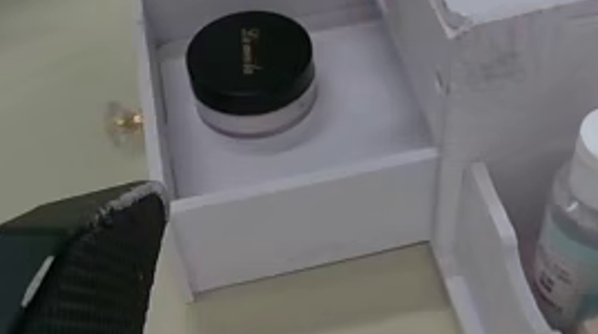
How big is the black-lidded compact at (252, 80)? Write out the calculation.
Actual span ≈ 5.6 cm
Edge pixels: (243, 12), (261, 138)
Apparent span = √((261 - 243)² + (138 - 12)²) = 127 px
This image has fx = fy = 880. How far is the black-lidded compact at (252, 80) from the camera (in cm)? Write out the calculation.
Distance = focal length · actual span / apparent span = 880 · 5.6 / 127 = 38.8 cm
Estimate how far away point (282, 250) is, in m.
0.33
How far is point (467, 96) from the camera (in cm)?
27.8
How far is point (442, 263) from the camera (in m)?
0.33
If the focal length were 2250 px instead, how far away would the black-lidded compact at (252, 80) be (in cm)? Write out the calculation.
Distance = focal length · actual span / apparent span = 2250 · 5.6 / 127 = 99.2 cm
